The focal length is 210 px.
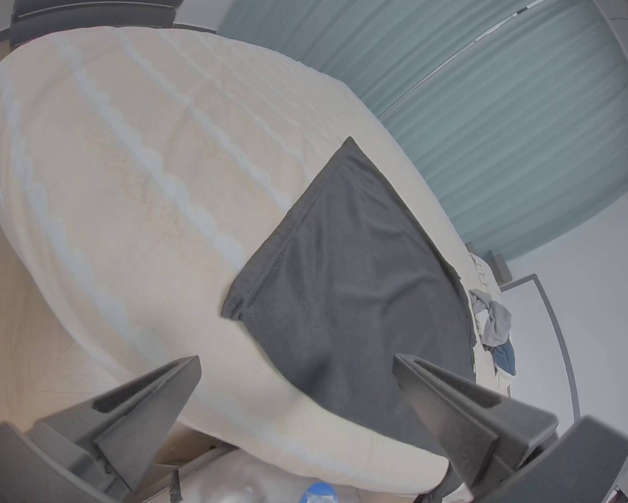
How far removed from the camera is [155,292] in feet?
0.307

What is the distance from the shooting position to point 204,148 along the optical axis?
152 millimetres

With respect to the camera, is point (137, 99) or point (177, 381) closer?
point (177, 381)

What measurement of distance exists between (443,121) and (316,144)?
1.490 meters

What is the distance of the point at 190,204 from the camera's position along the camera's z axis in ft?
0.409

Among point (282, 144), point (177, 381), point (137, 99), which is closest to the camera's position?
point (177, 381)

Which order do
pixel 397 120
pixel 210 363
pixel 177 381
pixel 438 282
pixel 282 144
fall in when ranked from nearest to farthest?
pixel 177 381, pixel 210 363, pixel 282 144, pixel 438 282, pixel 397 120

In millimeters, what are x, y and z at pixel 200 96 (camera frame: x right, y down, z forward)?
(-118, -168, 176)

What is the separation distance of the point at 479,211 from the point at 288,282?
1957 millimetres

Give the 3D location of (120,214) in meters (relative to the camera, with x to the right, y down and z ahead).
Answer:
(-0.110, -0.023, 0.091)

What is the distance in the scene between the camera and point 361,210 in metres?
0.282

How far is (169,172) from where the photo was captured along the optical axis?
4.80 inches

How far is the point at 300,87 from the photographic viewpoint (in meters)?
0.416

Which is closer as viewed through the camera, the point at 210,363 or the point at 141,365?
the point at 141,365

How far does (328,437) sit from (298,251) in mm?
142

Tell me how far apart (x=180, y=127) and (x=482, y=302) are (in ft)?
3.241

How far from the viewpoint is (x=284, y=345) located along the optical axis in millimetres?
124

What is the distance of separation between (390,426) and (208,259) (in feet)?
0.676

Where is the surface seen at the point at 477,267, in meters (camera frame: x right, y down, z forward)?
(1.202, 0.110, 1.337)

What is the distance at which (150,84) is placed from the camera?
13.5 cm

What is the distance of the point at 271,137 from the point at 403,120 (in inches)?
59.33

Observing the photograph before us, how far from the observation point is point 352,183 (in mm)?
302

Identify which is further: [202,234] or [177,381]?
[202,234]
